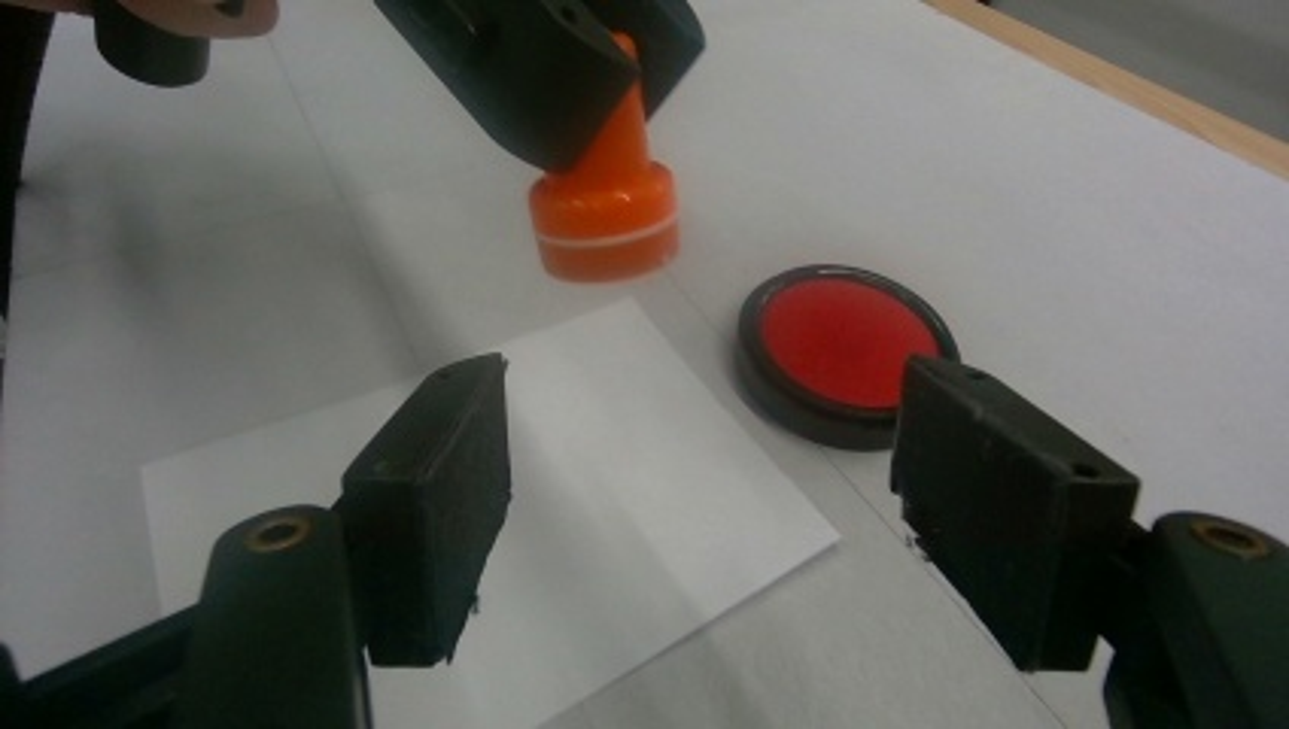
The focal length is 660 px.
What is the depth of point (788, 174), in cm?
28.4
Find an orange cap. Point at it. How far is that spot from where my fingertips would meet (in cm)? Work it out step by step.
Where the fingertips would meet: pixel (694, 414), depth: about 11.2 cm
Orange cap: pixel (603, 205), depth: about 10.5 cm
Ahead = object depth - fingertip depth = 10.5 - 11.2 = -0.7 cm
Right of the fingertips: about -1.5 cm
Down from the fingertips: about -3.4 cm
Straight-line distance = sqrt(ahead^2 + right^2 + down^2) = sqrt((-0.7)^2 + (-1.5)^2 + (-3.4)^2) = 3.8 cm
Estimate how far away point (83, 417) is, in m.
0.18
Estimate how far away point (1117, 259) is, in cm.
25.8
